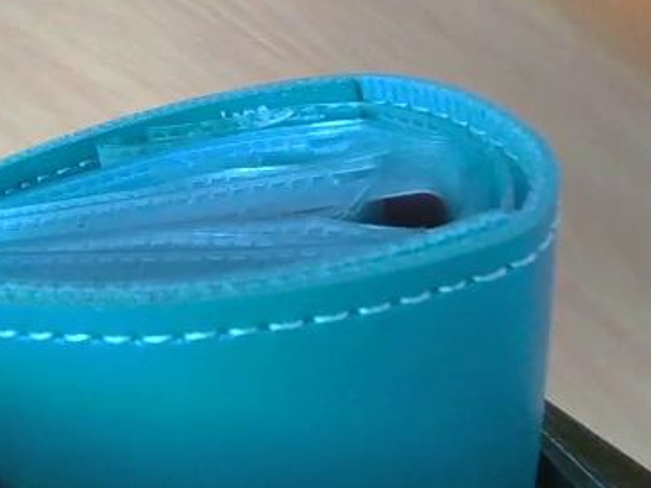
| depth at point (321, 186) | 8.3 cm |
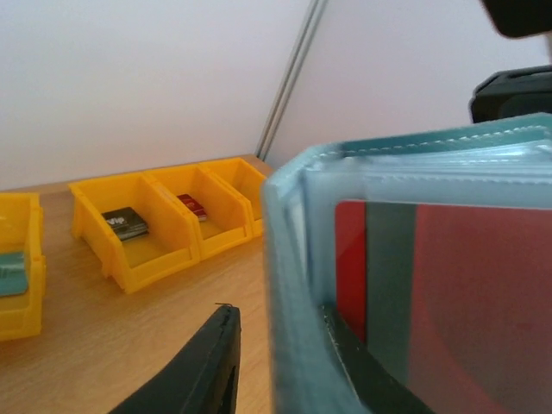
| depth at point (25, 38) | 44.0 cm |
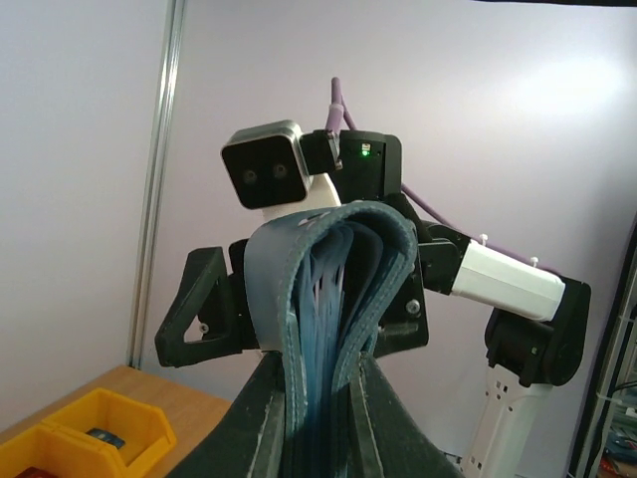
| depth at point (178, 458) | 69.2 cm |
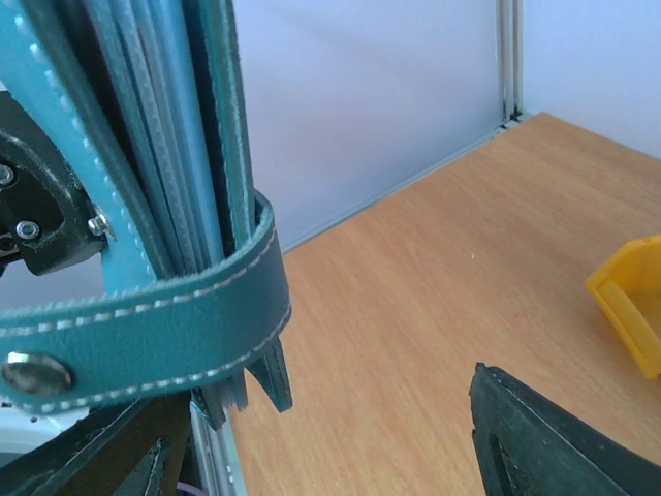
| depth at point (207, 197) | 6.6 cm |
